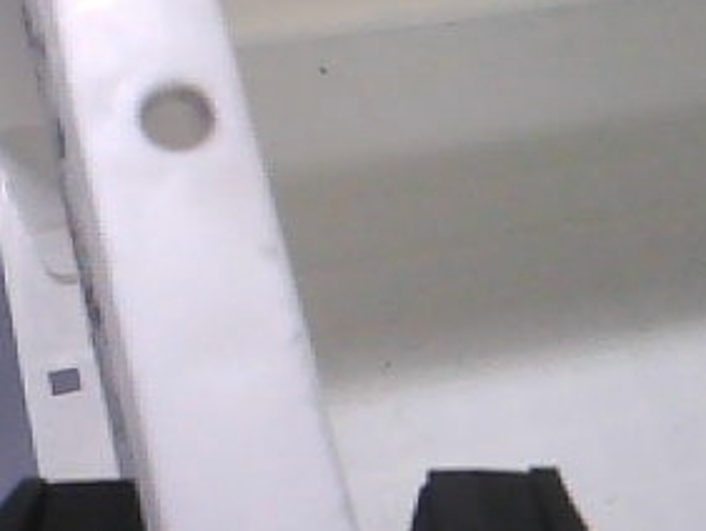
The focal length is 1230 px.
which of pixel column 226, row 151 and pixel column 46, row 249 does the camera see from farther away
Pixel column 46, row 249.
which of pixel column 692, row 88 and pixel column 186, row 467 does the camera see from farther away
Pixel column 692, row 88.
which of pixel column 88, row 512 and pixel column 669, row 422 does the camera see from farther away
Pixel column 669, row 422.
How far off is pixel column 226, row 151 from pixel column 669, row 422? Roughly is fine.
10in.
Estimate the distance between the camera and pixel column 311, row 457. Roughly is fine.
4in.
Judging from the image, how far is pixel column 186, row 467 from pixel column 692, row 88? Roughly is fine.
12in.
what is distance between pixel column 46, row 249 and pixel column 88, row 512
Roughly is fine.
13in.
